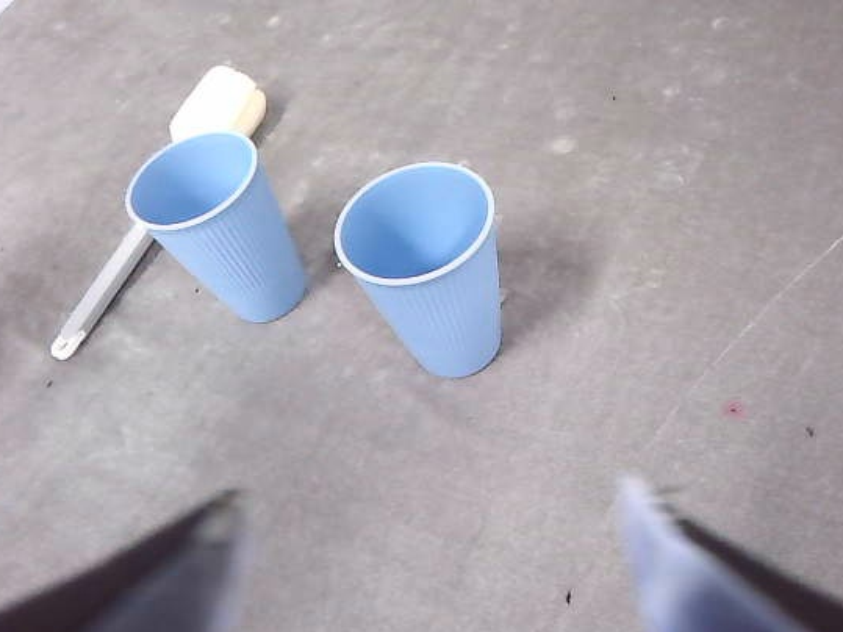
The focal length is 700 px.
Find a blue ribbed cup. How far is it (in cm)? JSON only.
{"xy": [200, 196], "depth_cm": 45.7}
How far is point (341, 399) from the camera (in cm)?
43.9
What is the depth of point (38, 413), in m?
0.493
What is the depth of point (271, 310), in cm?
47.8
